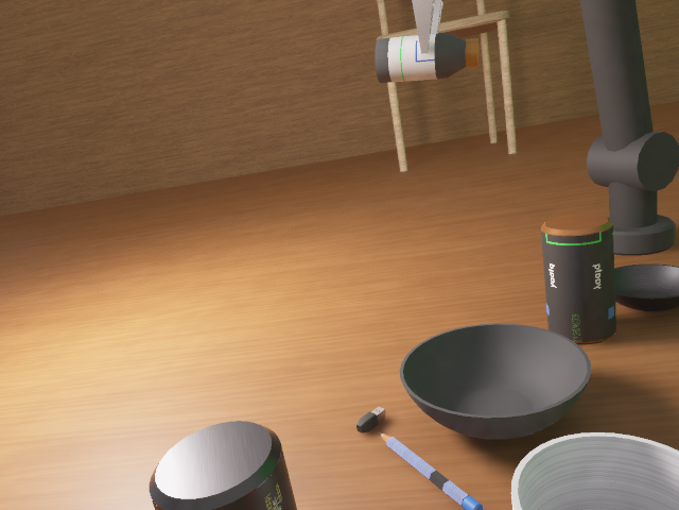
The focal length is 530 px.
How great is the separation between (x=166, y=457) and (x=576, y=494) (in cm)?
21.7

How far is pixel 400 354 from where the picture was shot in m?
0.585

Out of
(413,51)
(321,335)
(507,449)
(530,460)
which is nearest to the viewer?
(530,460)

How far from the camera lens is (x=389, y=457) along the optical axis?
0.423m

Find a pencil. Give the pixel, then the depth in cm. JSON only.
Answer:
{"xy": [432, 474], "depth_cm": 38.3}

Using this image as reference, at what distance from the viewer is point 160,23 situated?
258.2 cm

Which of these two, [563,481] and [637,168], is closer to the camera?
[563,481]

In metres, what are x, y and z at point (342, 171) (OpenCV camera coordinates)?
(0.011, -0.345, 2.177)

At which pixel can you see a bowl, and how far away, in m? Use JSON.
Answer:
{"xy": [647, 286], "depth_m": 0.622}

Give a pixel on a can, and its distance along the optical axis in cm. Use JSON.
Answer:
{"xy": [579, 277], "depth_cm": 51.1}

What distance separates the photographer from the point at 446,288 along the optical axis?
74.6 cm

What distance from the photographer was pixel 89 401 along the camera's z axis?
2.004ft

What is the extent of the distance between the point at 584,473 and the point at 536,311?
0.366 m

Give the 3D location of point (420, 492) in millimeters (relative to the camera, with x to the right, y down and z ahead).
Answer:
(59, 172, 381)

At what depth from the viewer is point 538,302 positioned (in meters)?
0.649

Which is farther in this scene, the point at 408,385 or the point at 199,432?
the point at 408,385

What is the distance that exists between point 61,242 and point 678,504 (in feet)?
6.008

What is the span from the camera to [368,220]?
123.9 cm

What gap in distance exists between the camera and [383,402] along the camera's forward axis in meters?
0.500

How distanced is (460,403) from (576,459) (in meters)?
0.197

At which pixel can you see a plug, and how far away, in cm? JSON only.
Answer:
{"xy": [370, 420], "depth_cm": 45.9}
